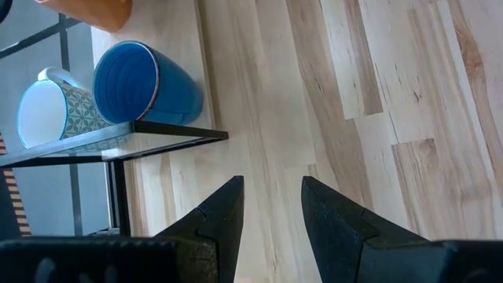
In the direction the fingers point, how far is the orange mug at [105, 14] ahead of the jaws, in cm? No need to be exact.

30 cm.

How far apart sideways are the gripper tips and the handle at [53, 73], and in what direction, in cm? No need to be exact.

Left: 25 cm.

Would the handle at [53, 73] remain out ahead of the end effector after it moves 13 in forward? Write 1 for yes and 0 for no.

0

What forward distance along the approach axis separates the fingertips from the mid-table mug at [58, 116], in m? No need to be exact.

0.17 m.

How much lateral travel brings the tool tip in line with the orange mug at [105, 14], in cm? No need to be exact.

Left: 22 cm.

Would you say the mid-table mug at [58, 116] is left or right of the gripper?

Left.

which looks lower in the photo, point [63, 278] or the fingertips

Point [63, 278].

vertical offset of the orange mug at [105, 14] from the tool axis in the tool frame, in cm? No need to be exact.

Up: 11 cm.

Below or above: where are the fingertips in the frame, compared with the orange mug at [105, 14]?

Below.

